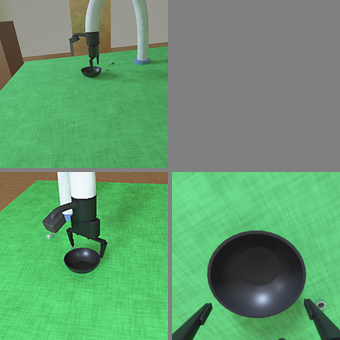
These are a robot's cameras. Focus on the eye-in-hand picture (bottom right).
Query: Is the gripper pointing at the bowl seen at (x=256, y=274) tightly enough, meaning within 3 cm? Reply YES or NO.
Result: YES
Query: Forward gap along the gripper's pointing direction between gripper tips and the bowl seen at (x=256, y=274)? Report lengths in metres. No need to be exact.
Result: ~0.04 m
